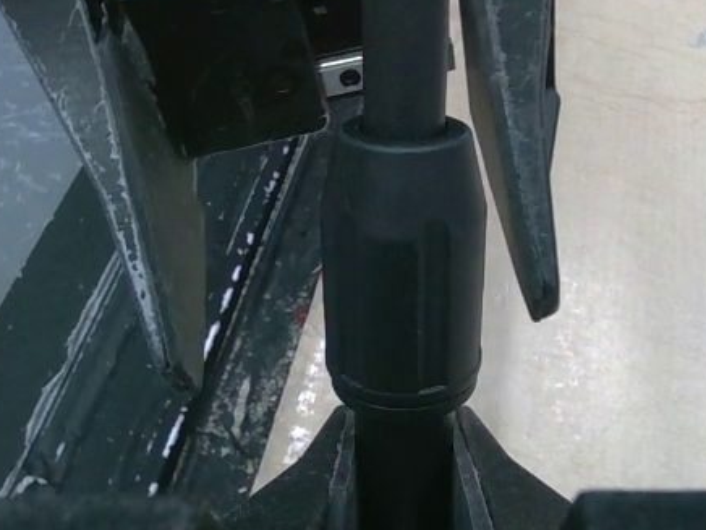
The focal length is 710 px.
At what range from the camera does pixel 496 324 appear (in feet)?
1.036

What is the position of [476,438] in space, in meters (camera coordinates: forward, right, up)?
(0.114, 0.020, -0.028)

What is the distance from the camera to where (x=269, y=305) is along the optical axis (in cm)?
35.3

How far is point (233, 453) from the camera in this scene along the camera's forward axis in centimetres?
31.5

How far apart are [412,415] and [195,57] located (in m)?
0.104

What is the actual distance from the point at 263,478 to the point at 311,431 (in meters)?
0.027

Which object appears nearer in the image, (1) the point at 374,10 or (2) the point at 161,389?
(1) the point at 374,10

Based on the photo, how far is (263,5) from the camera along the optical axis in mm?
163

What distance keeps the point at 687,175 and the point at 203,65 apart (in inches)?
10.45

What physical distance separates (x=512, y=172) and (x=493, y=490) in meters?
0.066

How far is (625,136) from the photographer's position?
35.8 cm

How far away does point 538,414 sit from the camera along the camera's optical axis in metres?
0.292

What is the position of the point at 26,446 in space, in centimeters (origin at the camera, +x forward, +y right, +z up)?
(31.9, -14.1, -7.9)

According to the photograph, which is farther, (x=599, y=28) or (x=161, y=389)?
(x=599, y=28)

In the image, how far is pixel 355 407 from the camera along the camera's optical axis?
0.106 metres

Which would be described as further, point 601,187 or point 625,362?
point 601,187

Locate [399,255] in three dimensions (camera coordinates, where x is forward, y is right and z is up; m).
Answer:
(0.093, 0.006, 0.001)

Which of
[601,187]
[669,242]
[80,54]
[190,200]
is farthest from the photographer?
[601,187]

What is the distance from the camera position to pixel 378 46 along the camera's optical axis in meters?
0.088

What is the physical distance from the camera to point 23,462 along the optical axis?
0.316 meters

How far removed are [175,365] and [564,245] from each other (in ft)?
0.768

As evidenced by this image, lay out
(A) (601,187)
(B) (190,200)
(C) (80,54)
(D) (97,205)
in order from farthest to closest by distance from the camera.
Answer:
(D) (97,205)
(A) (601,187)
(B) (190,200)
(C) (80,54)

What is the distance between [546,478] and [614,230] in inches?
4.91
